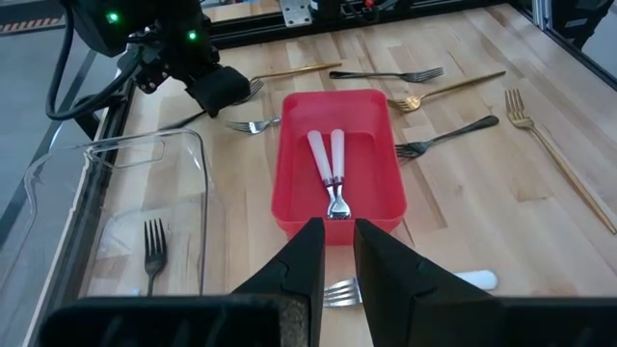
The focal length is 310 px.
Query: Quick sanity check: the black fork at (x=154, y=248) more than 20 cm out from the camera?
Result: Yes
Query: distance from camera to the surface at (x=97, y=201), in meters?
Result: 0.389 m
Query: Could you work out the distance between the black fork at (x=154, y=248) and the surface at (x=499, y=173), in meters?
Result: 0.414 m
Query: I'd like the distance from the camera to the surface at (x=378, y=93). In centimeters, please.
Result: 38.3 cm
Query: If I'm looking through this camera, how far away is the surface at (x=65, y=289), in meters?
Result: 0.318 m
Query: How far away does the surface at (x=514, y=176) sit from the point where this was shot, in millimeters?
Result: 373 mm
